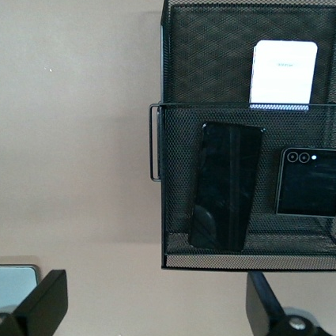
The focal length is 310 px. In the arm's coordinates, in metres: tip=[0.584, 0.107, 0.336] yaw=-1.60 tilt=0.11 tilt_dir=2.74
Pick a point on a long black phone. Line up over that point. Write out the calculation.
Long black phone: at (225, 184)
Going straight down, the gripper lands at: (176, 179)
Offset right in the image ~ 0.058 m
Offset up in the image ~ -0.003 m
Image right, in the arm's axes = (cos(yaw), sin(yaw)) = (cos(-1.60), sin(-1.60)) = (-0.029, -1.000)
Image up, in the arm's axes = (-sin(yaw), cos(yaw)) = (1.000, -0.029)
Move = offset right * image right + offset up * image up = 0.058 * (-0.029, -1.000) + (-0.003) * (1.000, -0.029) = (-0.005, -0.058) m
New position = tip + move = (0.584, 0.107) + (-0.005, -0.058) = (0.579, 0.049) m
Distance to move = sqrt((-0.005)**2 + (-0.058)**2) = 0.058 m
Lined up already (within 0.02 m)? 0.058 >= 0.02, so no
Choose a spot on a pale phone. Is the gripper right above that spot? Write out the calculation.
Pale phone: at (282, 73)
Going straight down, the gripper lands at: (176, 179)
Offset right in the image ~ 0.131 m
Offset up in the image ~ 0.126 m
Image right, in the arm's axes = (cos(yaw), sin(yaw)) = (cos(-1.60), sin(-1.60)) = (-0.029, -1.000)
Image up, in the arm's axes = (-sin(yaw), cos(yaw)) = (1.000, -0.029)
Move = offset right * image right + offset up * image up = 0.131 * (-0.029, -1.000) + 0.126 * (1.000, -0.029) = (0.122, -0.135) m
New position = tip + move = (0.584, 0.107) + (0.122, -0.135) = (0.706, -0.028) m
Distance to move = sqrt(0.122**2 + (-0.135)**2) = 0.182 m
Lined up (within 0.02 m)? 0.182 >= 0.02, so no
